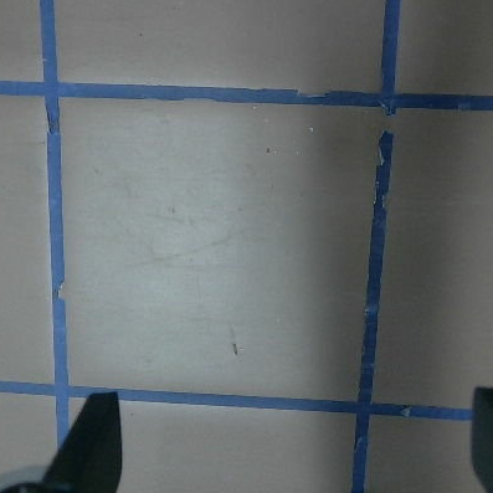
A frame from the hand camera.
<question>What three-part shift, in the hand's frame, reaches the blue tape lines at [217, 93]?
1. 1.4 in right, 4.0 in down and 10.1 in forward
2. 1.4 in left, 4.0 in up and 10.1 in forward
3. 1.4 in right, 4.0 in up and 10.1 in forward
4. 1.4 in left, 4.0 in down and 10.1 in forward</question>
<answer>2.</answer>
